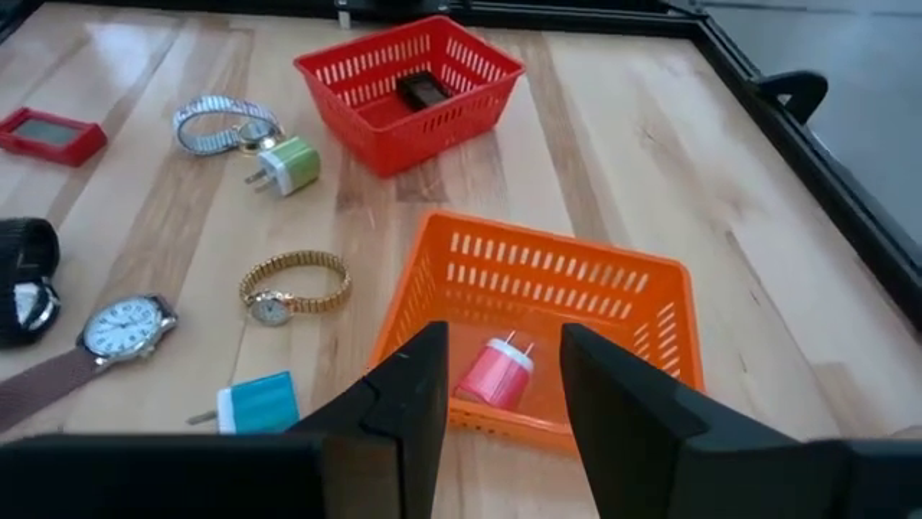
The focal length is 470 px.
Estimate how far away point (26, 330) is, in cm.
25.2
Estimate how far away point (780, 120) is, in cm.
44.6
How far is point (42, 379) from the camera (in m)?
0.242
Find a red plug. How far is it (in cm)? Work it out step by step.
Pixel: (494, 371)
Endpoints: (479, 356), (524, 387)
Size in pixels = sqrt((524 - 479)^2 + (387 - 356)^2) = 55 px
True size: about 2.8 cm
Distance = focal length * true size / size in pixels = 470 * 2.8 / 55 = 23.9 cm
